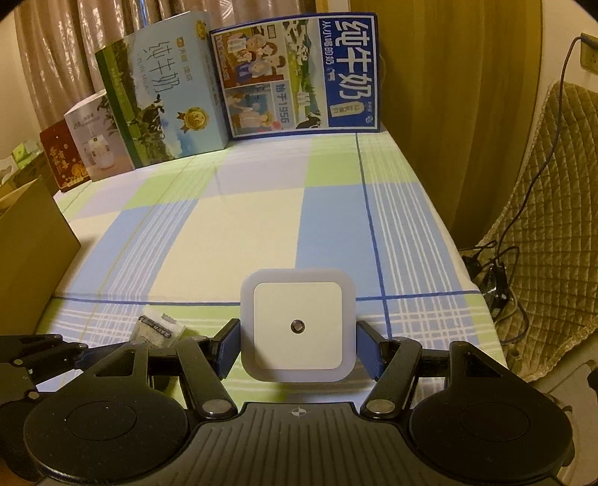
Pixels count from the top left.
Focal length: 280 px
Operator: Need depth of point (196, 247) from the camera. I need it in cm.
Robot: About 29.4 centimetres.
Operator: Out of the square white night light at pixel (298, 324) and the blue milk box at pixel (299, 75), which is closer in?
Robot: The square white night light.
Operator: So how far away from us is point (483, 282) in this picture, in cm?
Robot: About 53.3 centimetres.
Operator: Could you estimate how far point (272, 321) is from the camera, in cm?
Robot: About 13.6 centimetres.
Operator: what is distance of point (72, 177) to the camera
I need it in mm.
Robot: About 488 millimetres.
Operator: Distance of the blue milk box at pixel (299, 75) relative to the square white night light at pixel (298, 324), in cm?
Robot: About 43.3 centimetres.
